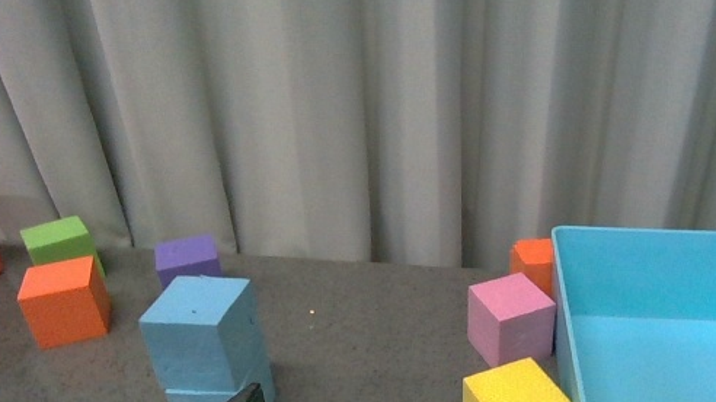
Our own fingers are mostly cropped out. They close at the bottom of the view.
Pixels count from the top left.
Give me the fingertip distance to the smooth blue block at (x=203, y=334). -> 338mm
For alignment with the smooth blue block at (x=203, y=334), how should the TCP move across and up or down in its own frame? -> left 172mm, down 164mm
